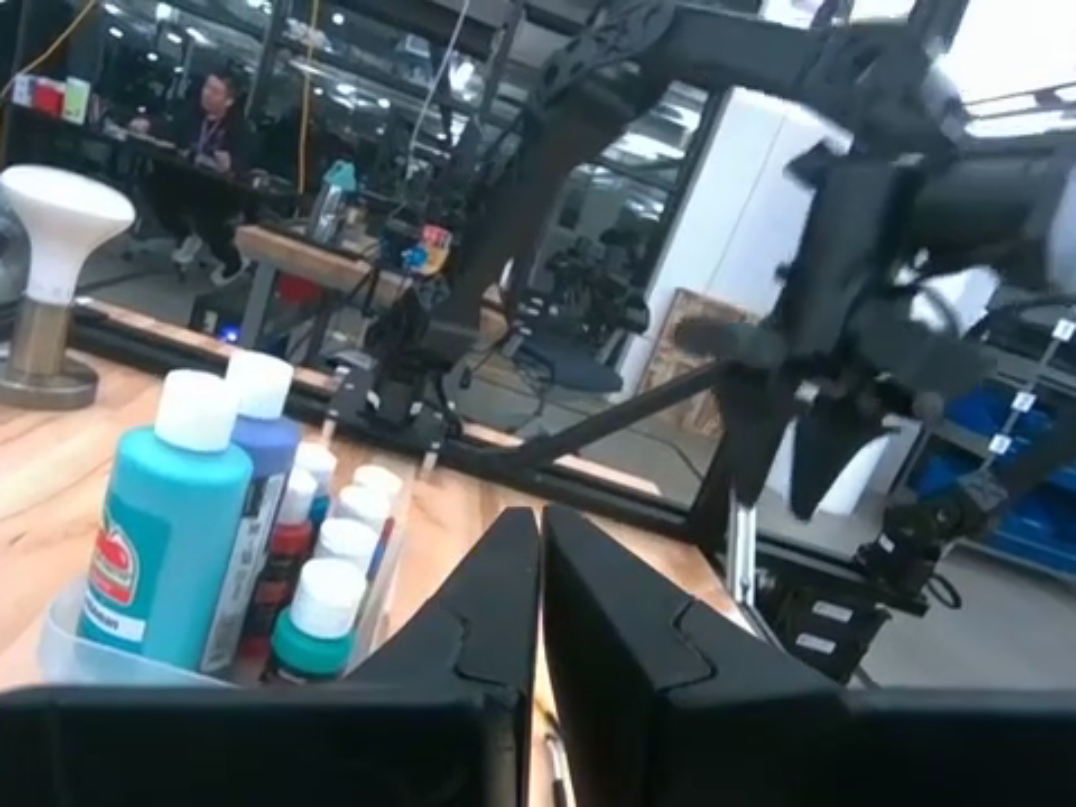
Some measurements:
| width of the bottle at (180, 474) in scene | 49 mm. |
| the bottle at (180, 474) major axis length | 111 mm. |
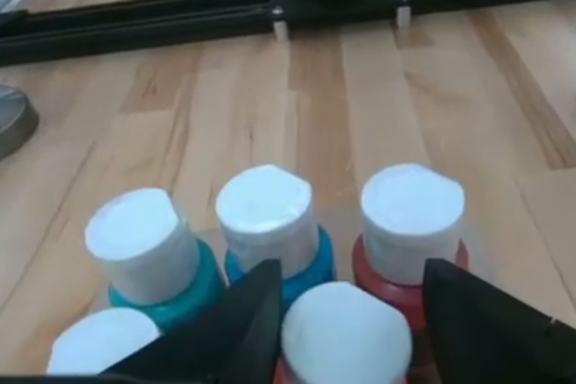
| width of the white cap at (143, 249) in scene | 24 mm. |
